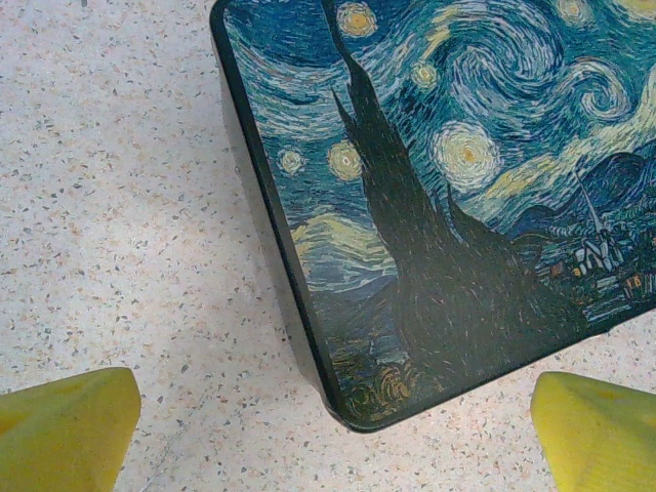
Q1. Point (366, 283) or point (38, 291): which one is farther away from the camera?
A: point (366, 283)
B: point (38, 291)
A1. B: point (38, 291)

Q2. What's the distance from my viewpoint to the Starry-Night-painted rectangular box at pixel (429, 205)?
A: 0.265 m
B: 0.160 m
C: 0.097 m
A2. B: 0.160 m

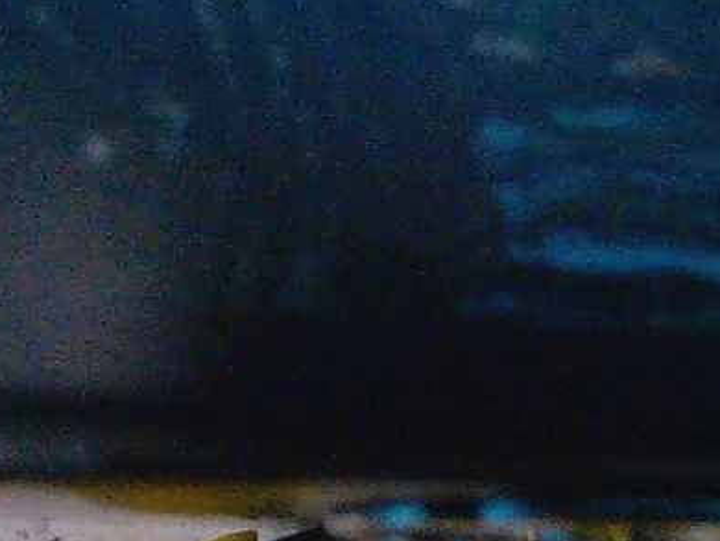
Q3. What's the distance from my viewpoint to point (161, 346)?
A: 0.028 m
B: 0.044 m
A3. B: 0.044 m

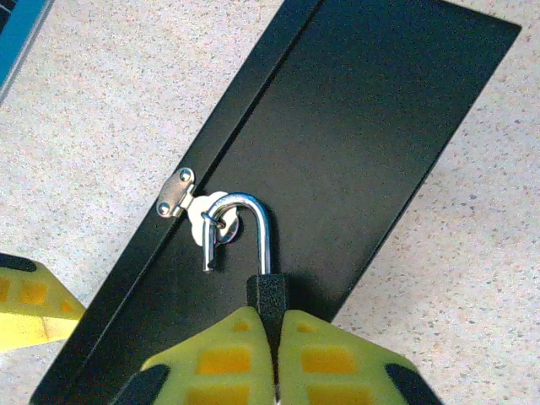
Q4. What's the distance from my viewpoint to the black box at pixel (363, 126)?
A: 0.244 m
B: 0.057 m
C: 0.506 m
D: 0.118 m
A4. D: 0.118 m

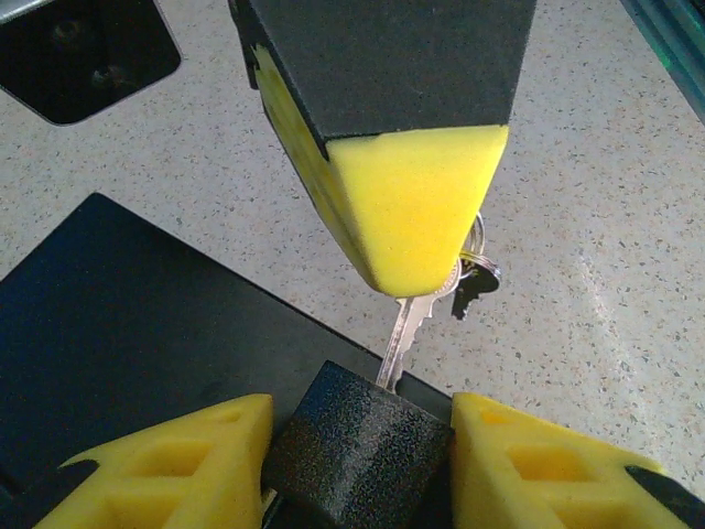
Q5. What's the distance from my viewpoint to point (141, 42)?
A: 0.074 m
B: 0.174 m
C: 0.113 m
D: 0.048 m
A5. C: 0.113 m

